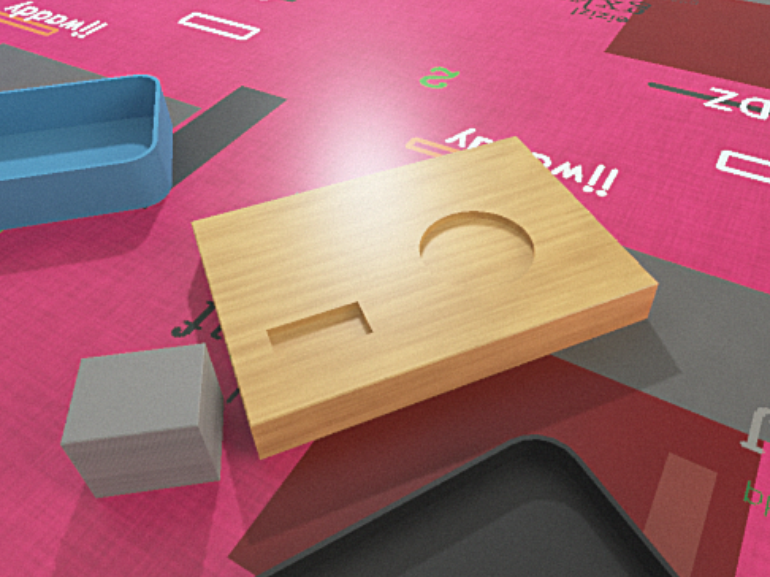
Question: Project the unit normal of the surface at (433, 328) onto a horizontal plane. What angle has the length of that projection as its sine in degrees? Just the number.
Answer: 0

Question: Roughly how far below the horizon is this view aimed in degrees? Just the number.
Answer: 46

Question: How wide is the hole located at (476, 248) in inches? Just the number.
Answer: 1.8

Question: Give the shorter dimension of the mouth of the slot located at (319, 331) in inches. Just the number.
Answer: 0.6

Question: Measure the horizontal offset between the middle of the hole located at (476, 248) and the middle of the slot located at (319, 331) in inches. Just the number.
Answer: 2.8

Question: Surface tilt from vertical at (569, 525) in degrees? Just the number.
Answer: 90

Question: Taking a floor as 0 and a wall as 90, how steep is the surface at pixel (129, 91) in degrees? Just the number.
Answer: 90

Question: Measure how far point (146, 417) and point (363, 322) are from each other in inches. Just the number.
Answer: 3.1

